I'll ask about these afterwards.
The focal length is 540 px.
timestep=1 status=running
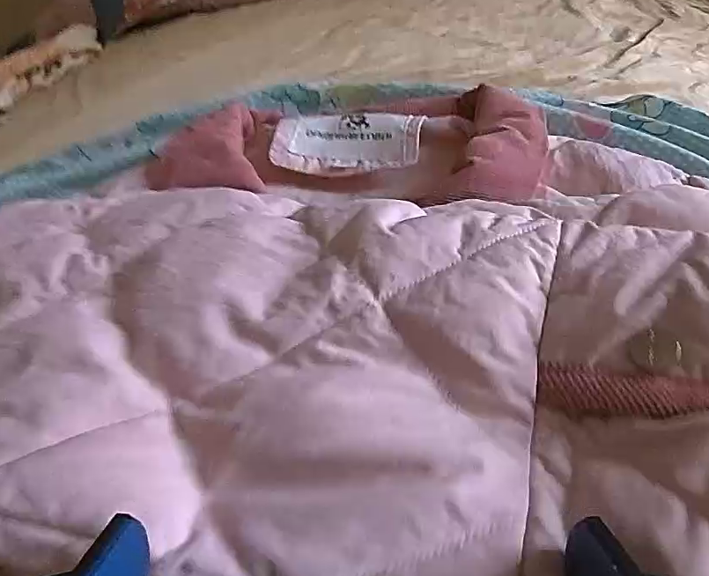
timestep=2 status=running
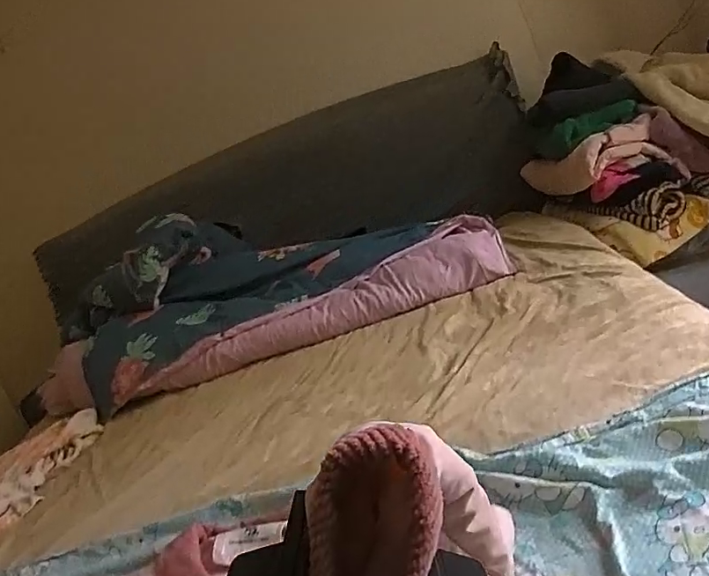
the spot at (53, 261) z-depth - 218.6 cm
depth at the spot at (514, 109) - 193.2 cm
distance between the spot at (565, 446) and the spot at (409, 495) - 54.6 cm
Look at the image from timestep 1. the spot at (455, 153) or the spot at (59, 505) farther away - the spot at (455, 153)
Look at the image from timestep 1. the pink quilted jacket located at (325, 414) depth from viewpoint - 13.1 cm
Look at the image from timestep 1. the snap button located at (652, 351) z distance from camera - 13.1 cm
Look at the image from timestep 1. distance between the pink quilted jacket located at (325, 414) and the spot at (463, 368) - 3.9 cm
